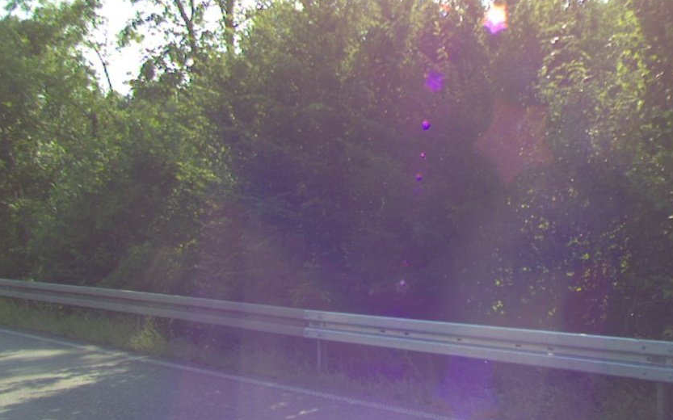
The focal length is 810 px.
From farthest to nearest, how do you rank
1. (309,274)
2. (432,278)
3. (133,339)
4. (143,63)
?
1. (143,63)
2. (133,339)
3. (309,274)
4. (432,278)

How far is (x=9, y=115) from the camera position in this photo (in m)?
21.8

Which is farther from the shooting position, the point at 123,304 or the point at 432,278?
the point at 123,304

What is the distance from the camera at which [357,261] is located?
1065 centimetres

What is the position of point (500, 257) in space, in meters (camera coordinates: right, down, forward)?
(2.13, 0.60, 10.25)

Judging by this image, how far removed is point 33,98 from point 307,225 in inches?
473

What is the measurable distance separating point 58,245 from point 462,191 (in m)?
8.49

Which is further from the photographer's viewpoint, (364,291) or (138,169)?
(138,169)

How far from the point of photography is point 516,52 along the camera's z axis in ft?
31.0

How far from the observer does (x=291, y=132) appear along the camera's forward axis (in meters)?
11.0

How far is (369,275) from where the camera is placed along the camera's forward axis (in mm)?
10990

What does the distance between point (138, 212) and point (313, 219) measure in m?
5.68

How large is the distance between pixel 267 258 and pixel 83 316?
4.01m

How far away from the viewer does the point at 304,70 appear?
32.4 ft

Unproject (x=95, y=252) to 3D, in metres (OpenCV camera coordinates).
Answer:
(-4.53, 0.79, 15.72)

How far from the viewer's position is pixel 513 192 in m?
10.1

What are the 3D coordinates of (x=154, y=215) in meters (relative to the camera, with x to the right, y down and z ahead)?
(-3.40, 0.10, 15.56)

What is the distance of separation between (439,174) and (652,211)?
8.23 feet

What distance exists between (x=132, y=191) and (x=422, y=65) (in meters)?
7.57

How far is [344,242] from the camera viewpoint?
1076 centimetres

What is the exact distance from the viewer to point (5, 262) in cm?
1930

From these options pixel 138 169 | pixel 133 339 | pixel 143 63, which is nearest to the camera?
pixel 133 339

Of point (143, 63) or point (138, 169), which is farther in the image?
point (143, 63)
